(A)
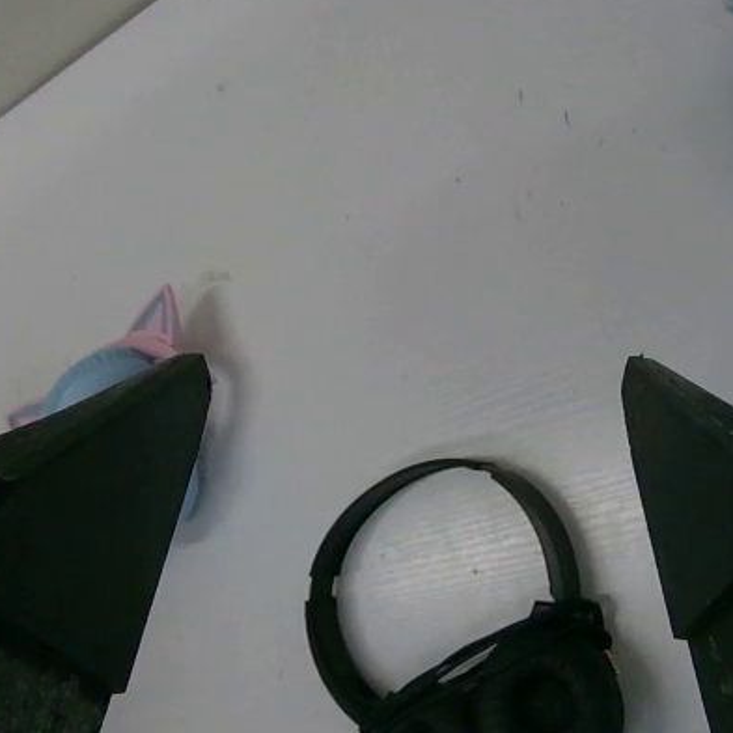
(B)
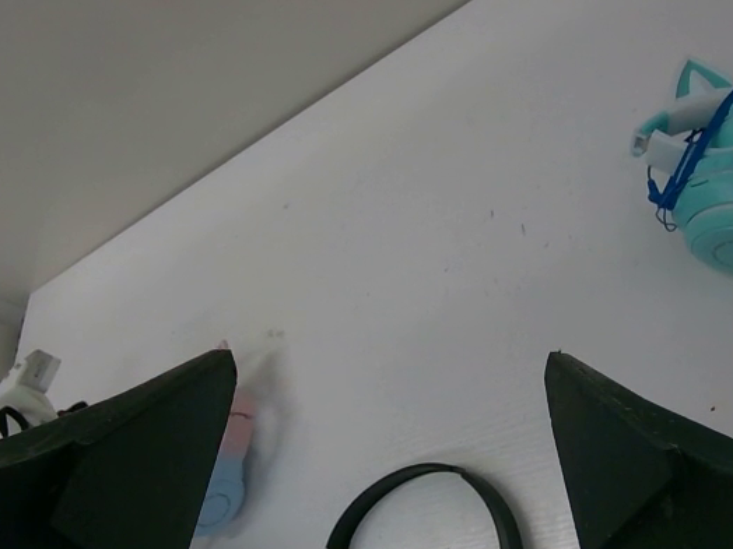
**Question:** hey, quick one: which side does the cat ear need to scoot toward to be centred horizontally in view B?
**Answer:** left

